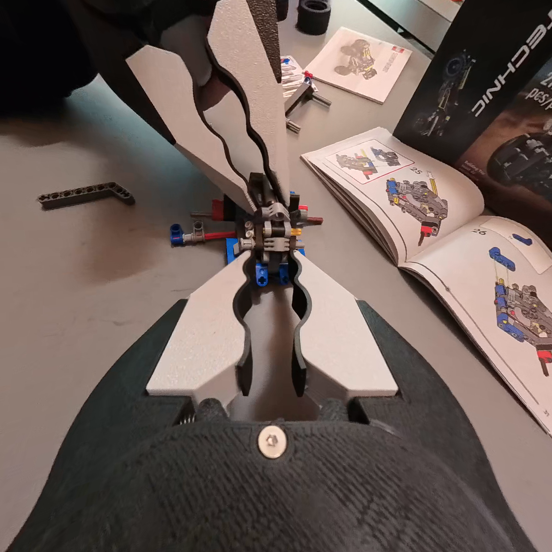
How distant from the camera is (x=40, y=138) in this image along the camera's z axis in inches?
8.35

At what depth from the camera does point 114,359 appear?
0.476ft

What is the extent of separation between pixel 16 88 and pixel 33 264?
16.4cm

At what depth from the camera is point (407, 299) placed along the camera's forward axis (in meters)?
0.179

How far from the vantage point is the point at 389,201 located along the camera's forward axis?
0.635 ft

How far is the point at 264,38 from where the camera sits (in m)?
0.119

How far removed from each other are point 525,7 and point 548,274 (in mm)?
174

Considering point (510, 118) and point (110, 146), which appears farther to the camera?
point (110, 146)

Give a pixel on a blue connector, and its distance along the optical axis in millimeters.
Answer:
(176, 235), 179 millimeters

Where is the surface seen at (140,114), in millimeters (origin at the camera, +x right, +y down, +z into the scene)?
(-70, -83, 123)

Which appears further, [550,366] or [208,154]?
[550,366]

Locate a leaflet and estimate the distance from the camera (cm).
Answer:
(358, 64), 30.7 cm

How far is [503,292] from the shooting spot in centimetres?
17.5

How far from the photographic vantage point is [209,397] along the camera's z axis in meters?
0.065

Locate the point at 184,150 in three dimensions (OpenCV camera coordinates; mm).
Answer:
(-50, -69, 131)

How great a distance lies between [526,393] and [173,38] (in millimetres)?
296

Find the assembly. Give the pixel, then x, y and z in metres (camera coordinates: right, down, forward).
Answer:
[274,232], at (-0.001, -0.026, 0.144)

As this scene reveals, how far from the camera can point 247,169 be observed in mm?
219

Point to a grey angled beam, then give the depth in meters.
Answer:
[84, 195], 0.184 meters

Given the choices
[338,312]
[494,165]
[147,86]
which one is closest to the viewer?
[338,312]

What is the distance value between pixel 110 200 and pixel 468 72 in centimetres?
29.2
